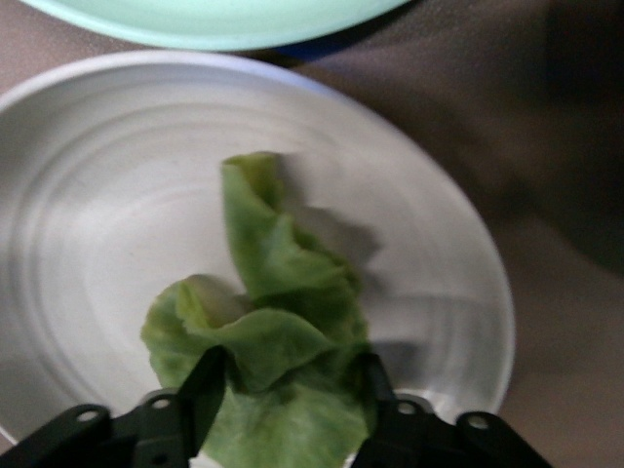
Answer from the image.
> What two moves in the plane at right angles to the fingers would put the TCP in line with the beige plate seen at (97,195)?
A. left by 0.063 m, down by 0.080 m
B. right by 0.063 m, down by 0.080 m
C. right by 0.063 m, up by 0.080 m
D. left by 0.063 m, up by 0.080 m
D
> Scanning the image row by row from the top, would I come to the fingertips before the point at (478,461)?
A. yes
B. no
A
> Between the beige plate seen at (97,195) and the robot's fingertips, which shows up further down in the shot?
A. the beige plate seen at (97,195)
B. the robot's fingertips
B
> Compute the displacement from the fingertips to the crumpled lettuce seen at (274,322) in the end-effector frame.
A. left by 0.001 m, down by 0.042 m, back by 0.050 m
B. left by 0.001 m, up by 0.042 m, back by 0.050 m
B
